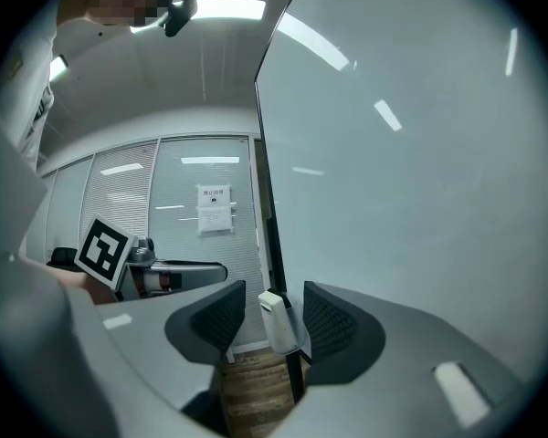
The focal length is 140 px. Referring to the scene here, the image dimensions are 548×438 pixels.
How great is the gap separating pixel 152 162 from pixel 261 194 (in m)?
1.243

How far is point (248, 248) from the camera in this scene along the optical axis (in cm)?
128.8

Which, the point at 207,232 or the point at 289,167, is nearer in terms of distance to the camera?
the point at 289,167

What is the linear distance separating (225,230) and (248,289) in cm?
60.4

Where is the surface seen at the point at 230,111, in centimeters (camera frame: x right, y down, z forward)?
(-56.4, -138.2, 147.8)

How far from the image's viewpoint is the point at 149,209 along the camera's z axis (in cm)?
107.7

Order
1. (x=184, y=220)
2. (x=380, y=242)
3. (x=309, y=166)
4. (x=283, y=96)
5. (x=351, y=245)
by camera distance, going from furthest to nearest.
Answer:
1. (x=184, y=220)
2. (x=283, y=96)
3. (x=309, y=166)
4. (x=351, y=245)
5. (x=380, y=242)

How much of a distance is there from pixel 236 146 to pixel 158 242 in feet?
4.191

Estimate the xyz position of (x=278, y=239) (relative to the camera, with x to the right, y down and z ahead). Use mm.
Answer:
(9, 46, 307)

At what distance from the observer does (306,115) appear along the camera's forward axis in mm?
179

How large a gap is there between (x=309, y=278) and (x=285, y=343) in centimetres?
12.4

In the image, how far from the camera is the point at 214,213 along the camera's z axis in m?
1.237

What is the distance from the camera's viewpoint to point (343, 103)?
11.7 cm

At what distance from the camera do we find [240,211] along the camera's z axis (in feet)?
4.354

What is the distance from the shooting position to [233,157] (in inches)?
55.23

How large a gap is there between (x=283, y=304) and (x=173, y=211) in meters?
1.363

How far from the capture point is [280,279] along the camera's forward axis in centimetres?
29.7

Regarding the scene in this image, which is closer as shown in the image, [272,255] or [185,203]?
[272,255]

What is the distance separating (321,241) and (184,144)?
1741 millimetres

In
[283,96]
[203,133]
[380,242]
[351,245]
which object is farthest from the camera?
[203,133]

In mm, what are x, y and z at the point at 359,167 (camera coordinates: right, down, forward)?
(84, -51, 118)

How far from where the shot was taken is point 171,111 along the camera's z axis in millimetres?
1255

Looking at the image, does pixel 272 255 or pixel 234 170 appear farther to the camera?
pixel 234 170
